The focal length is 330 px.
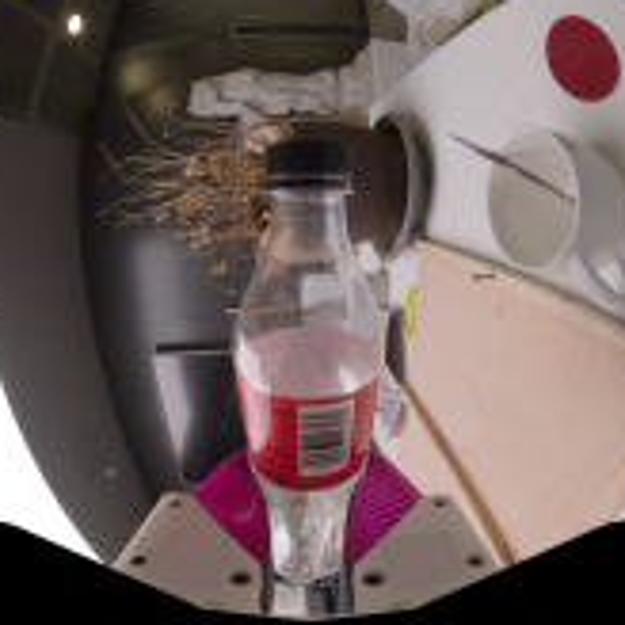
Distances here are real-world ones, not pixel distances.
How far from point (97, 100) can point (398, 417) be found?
355.4cm

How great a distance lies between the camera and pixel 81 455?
2077 millimetres

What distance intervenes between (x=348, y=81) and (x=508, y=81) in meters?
2.017

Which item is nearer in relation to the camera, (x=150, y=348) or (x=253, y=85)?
(x=253, y=85)

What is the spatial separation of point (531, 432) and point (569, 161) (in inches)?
9.74

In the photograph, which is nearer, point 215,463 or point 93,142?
point 93,142

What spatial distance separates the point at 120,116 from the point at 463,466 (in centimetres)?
329.8

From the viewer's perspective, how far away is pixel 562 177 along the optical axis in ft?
0.564

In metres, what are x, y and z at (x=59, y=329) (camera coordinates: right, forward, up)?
(-2.003, 2.059, -0.125)

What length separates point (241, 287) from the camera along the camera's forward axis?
2.613 meters

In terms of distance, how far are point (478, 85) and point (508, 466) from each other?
422 mm

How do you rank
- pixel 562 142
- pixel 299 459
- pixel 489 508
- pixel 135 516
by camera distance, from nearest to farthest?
pixel 299 459
pixel 562 142
pixel 489 508
pixel 135 516

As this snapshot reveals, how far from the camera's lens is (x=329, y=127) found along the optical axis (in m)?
0.462

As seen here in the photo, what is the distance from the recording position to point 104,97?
2178 millimetres

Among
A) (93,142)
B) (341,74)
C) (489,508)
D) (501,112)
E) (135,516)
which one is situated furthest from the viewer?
(135,516)

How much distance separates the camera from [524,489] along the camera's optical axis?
246 millimetres

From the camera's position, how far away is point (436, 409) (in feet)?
1.551

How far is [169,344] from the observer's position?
105.77 inches

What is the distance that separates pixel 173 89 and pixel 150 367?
254.4cm

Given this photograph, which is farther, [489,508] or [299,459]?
[489,508]

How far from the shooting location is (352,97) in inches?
71.37

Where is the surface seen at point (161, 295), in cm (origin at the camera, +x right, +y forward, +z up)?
(-125.6, 258.5, 14.7)

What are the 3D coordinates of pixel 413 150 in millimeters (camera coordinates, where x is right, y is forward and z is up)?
(144, 420, 231)
